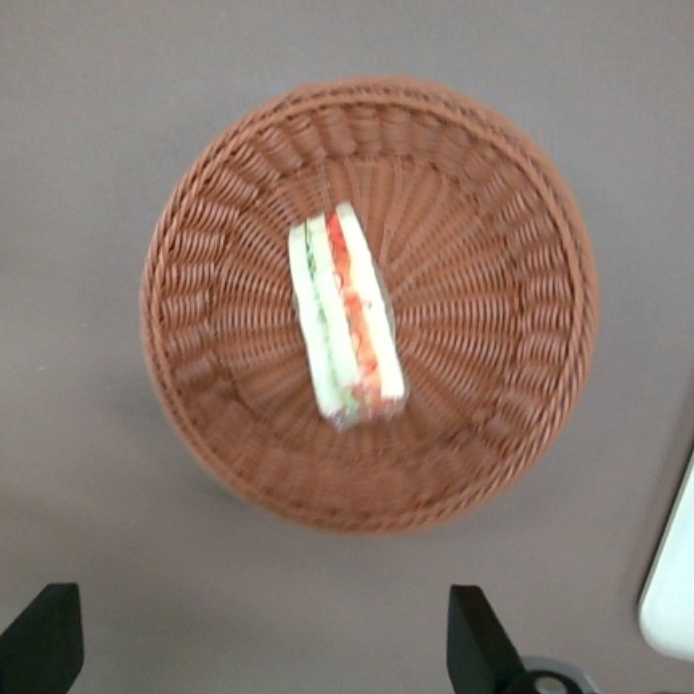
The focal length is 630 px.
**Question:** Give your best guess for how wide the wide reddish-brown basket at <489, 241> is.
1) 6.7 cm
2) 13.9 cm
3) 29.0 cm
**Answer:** 3

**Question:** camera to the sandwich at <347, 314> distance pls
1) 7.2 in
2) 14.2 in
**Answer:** 2

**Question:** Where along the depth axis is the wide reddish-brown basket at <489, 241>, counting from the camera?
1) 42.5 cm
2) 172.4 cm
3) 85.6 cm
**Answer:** 1

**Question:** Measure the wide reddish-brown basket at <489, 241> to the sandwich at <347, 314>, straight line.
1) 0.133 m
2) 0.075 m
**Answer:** 1

